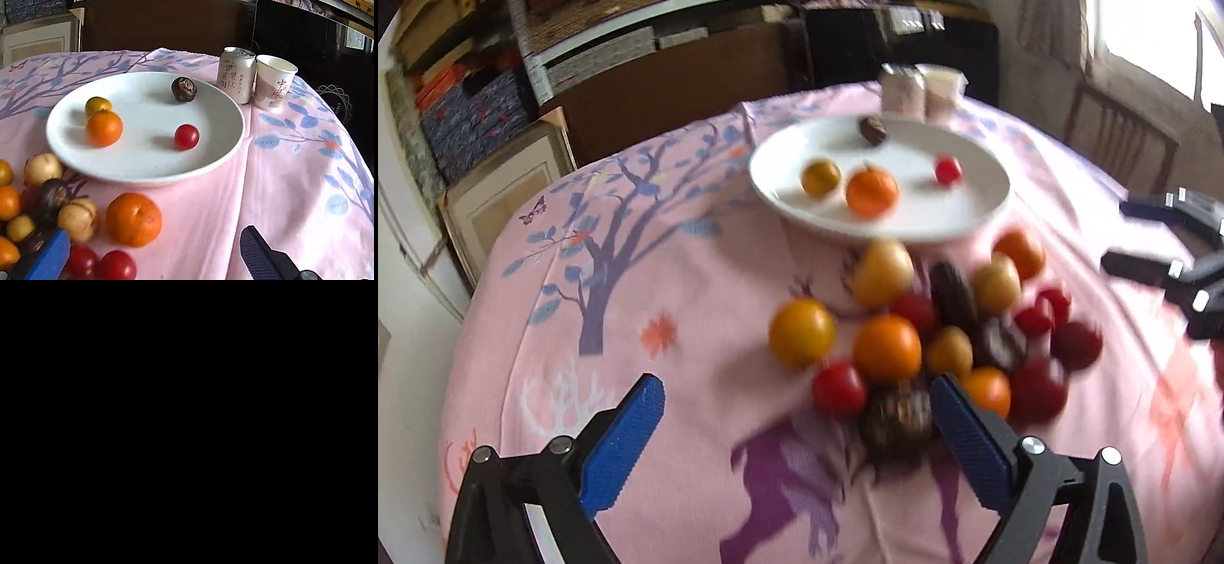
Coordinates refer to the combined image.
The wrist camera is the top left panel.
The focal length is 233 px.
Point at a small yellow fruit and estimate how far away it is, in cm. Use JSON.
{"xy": [98, 105], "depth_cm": 29.5}
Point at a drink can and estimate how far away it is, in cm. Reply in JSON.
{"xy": [236, 75], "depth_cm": 33.5}
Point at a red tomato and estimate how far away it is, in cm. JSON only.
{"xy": [186, 136], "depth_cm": 26.2}
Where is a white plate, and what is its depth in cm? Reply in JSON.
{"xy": [147, 169], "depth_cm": 25.2}
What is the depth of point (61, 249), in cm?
10.2
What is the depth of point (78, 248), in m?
0.17
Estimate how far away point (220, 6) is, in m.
0.86
